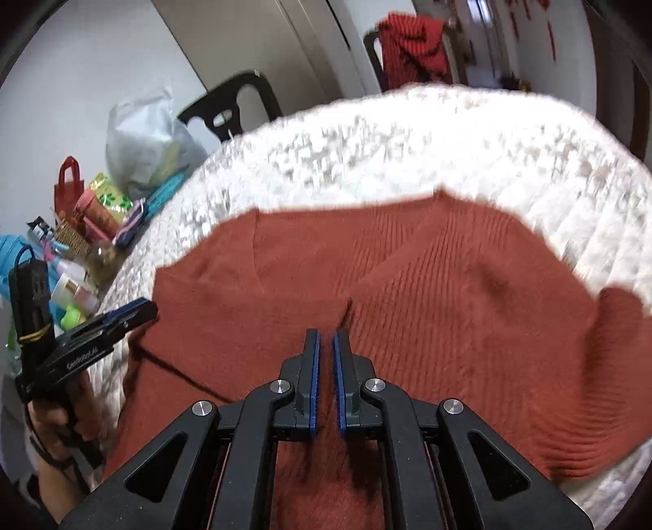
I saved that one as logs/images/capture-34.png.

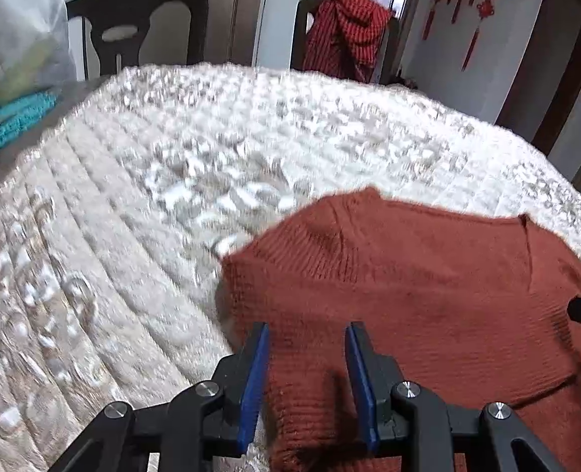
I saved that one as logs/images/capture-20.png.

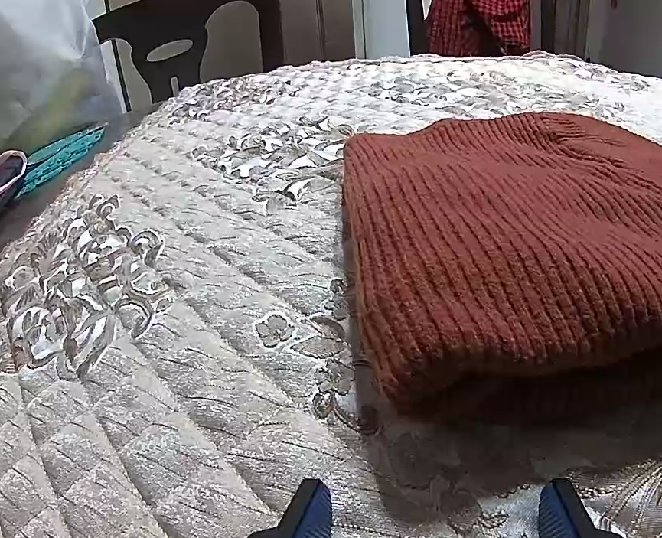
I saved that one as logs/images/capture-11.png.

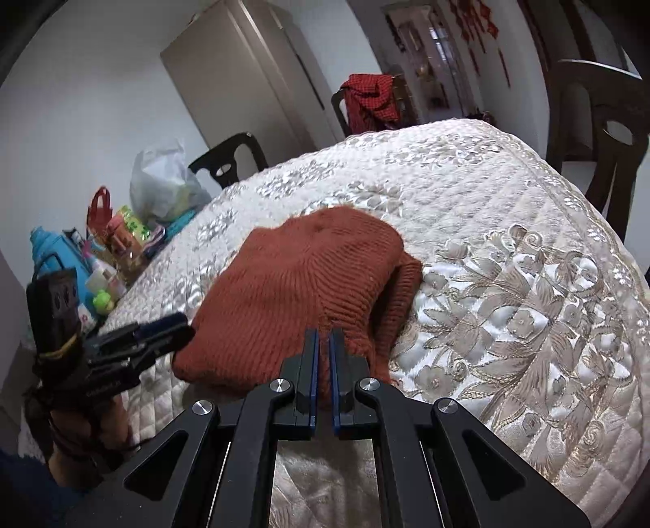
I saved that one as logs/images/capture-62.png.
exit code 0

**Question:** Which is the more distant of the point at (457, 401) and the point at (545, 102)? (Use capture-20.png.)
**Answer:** The point at (545, 102) is the more distant one.

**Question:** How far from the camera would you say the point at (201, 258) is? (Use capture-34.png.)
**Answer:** Close to 24.7 centimetres.

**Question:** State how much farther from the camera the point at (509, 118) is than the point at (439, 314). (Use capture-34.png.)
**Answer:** My estimate is 10.3 centimetres.

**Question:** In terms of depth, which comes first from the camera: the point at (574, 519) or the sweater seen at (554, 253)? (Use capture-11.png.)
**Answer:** Looks like the point at (574, 519).

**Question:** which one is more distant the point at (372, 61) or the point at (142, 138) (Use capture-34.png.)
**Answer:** The point at (372, 61) is deeper.

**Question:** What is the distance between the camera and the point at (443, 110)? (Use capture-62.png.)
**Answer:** Looks like 311.7 centimetres.

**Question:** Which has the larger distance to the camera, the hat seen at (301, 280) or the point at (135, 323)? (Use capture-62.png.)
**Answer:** Probably the point at (135, 323).

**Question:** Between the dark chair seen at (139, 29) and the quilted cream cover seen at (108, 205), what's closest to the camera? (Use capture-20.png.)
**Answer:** Pretty sure it's the quilted cream cover.

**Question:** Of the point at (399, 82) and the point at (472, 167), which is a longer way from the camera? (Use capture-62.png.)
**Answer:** The farther one is the point at (399, 82).

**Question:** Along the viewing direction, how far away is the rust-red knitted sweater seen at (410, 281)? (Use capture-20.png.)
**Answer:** Somewhere near 17.8 centimetres.

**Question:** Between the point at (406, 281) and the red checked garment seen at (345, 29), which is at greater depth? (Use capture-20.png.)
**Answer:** The red checked garment seen at (345, 29), by depth.

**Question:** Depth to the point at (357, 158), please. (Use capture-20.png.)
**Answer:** Looks like 29.6 centimetres.

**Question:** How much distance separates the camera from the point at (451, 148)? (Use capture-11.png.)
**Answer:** It's about 24.9 centimetres away.

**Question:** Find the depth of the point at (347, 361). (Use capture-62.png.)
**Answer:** It's roughly 9.2 centimetres from the lens.

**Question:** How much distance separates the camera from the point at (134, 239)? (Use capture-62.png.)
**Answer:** 75.9 centimetres or so.

